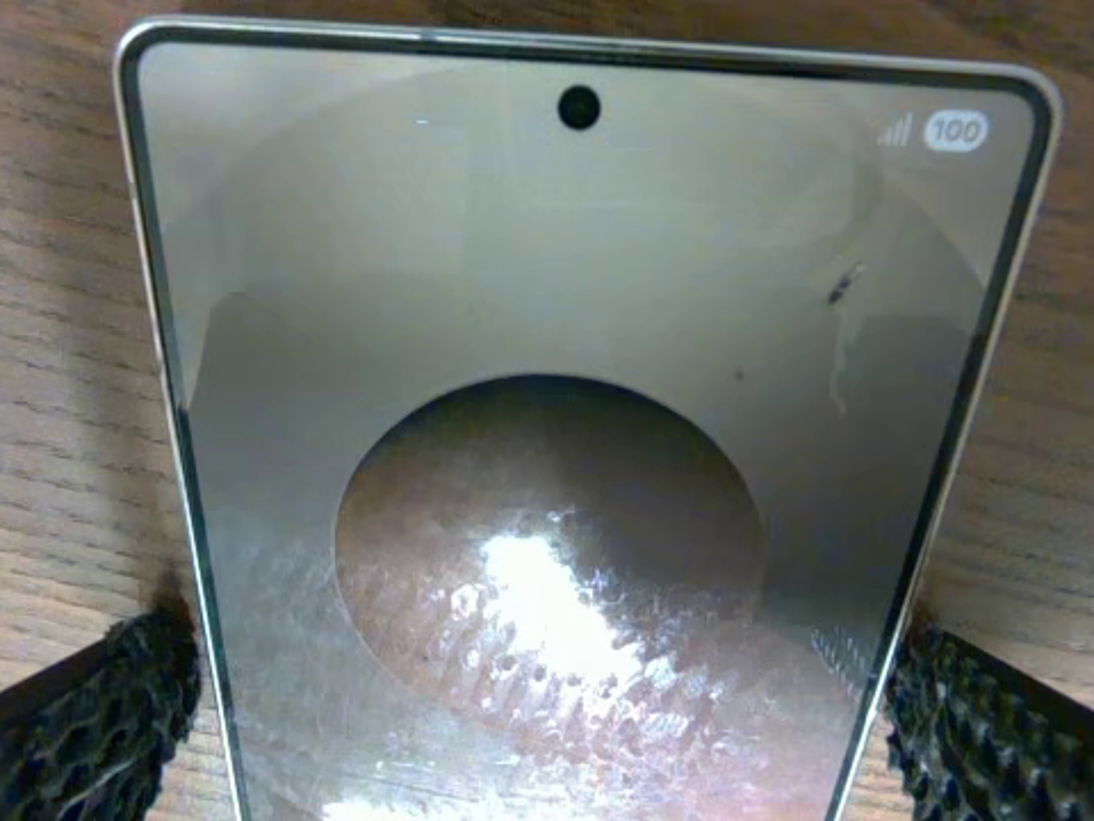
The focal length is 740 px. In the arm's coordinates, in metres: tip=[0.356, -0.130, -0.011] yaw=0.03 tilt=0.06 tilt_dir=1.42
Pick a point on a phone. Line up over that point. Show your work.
Phone: at (584, 411)
Where the gripper would land: (535, 673)
Offset right in the picture ~ 0.005 m
Offset up in the picture ~ 0.040 m
Picture right, in the arm's axes = (cos(yaw), sin(yaw)) = (cos(0.03), sin(0.03)) = (1.000, 0.030)
Picture up, in the arm's axes = (-sin(yaw), cos(yaw)) = (-0.030, 1.000)
Move = offset right * picture right + offset up * picture up = 0.005 * (1.000, 0.030) + 0.040 * (-0.030, 1.000) = (0.004, 0.040) m
Goal = tip + move = (0.356, -0.130) + (0.004, 0.040) = (0.360, -0.090) m
Length of the move = sqrt(0.004**2 + 0.040**2) = 0.040 m
Lined up to begin with (within 0.02 m)? 0.040 >= 0.02, so no
